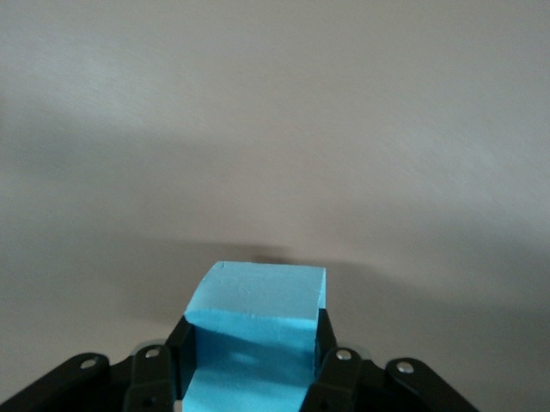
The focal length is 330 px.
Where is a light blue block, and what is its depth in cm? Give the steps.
Pixel: (253, 312)
Edges: (196, 336), (314, 337)
Size in the image = sqrt((314 - 196)^2 + (337 - 336)^2) = 118 px
Physical size: about 4.8 cm
Distance from the camera = focal length * physical size / size in the image = 330 * 4.8 / 118 = 13.4 cm
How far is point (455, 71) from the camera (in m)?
0.21
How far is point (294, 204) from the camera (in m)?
0.23
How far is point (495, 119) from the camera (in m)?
0.21
